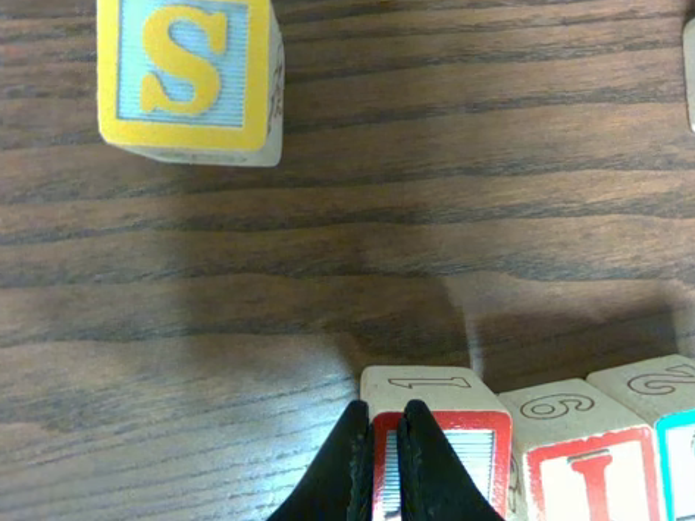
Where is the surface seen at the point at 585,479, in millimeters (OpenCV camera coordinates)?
(51, 47, 97)

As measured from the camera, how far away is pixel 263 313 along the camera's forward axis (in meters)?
0.122

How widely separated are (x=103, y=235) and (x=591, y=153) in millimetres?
125

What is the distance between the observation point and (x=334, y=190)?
0.120 m

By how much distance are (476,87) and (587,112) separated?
0.030 meters

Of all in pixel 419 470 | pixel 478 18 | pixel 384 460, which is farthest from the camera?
pixel 478 18

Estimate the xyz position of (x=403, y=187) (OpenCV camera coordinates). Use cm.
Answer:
(1.4, -1.9, 12.1)

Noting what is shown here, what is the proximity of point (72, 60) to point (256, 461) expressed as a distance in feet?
0.352

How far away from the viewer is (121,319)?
0.121 m

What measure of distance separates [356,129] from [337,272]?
0.118 ft

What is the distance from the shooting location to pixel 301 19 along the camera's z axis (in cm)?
11.6

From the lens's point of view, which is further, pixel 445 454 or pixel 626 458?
pixel 626 458

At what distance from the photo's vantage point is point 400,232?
0.398 feet

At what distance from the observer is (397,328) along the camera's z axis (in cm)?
12.3

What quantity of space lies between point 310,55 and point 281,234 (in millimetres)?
44

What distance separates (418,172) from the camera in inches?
4.74

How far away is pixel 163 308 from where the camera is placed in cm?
12.1

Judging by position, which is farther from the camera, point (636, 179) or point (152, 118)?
point (636, 179)

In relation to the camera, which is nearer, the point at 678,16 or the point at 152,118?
the point at 152,118

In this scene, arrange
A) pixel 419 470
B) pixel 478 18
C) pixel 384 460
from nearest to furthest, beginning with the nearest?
pixel 419 470, pixel 384 460, pixel 478 18

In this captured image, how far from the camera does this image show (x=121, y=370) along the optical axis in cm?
12.2

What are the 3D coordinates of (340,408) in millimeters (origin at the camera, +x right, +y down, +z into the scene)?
(-2, 39, 125)

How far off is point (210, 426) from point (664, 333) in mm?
125
